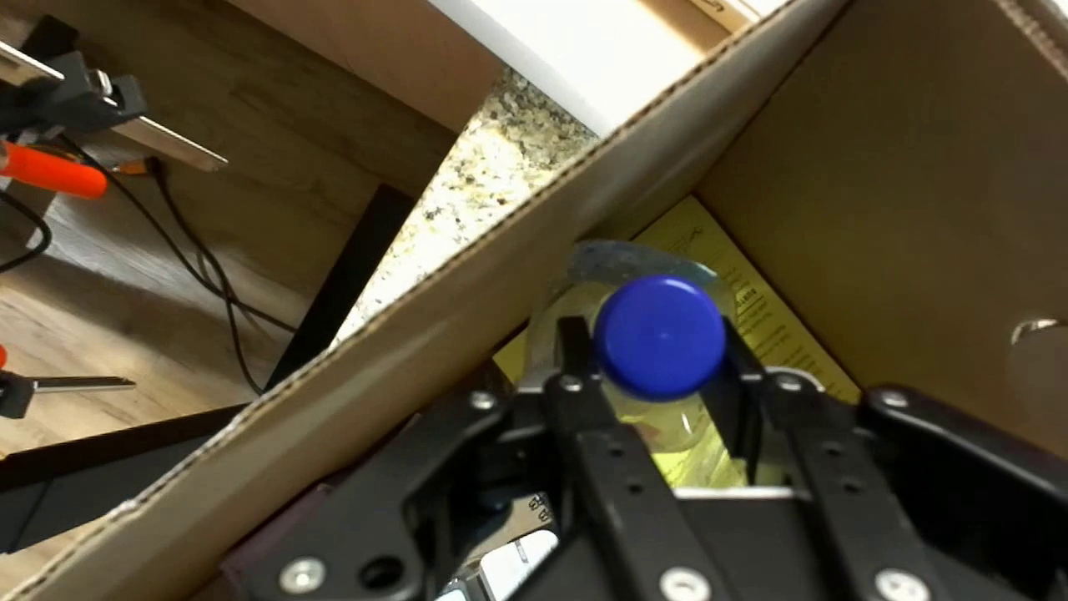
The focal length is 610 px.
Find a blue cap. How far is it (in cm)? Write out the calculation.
Pixel: (657, 328)
Opposite edges: (615, 382), (704, 292)
Size in pixels = √((704 - 615)² + (382 - 292)²) = 127 px
Real size ≈ 3.1 cm
Distance from the camera = focal length · real size / size in pixels = 610 · 3.1 / 127 = 14.9 cm
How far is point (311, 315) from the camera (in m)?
1.15
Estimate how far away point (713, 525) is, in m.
0.09
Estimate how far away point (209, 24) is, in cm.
128.4
